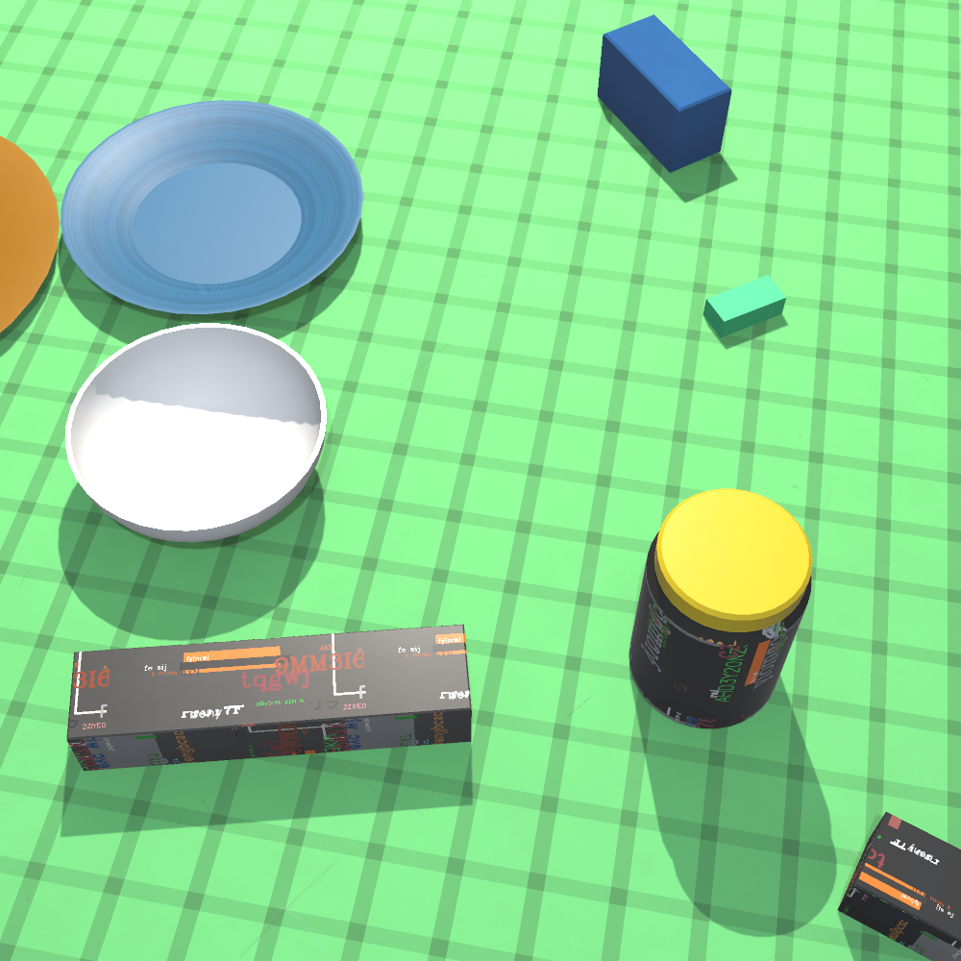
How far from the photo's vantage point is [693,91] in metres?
0.935

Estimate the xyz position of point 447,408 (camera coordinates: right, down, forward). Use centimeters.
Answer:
(-2.0, -4.3, 85.5)

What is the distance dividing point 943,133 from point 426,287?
0.385 metres

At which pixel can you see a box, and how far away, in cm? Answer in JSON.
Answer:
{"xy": [269, 697], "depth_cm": 70.4}

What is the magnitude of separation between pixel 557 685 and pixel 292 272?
1.055ft

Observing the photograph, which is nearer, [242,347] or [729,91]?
[242,347]

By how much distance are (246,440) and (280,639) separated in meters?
0.158

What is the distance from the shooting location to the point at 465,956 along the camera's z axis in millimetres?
671

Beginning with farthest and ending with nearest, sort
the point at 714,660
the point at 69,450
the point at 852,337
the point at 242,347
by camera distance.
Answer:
the point at 852,337 > the point at 242,347 > the point at 69,450 > the point at 714,660

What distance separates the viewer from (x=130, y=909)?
0.683 meters

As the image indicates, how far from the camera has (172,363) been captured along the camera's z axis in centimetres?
83.8

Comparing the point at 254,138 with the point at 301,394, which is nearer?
the point at 301,394

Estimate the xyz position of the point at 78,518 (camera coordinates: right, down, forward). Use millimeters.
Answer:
(-227, 21, 809)

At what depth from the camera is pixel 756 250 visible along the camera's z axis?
931mm

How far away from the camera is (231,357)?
840mm

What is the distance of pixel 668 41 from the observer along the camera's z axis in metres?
0.963

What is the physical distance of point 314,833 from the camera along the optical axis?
27.75 inches

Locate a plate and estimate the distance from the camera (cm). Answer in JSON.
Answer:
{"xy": [211, 207], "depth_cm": 94.4}

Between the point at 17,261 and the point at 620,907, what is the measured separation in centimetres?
54.3
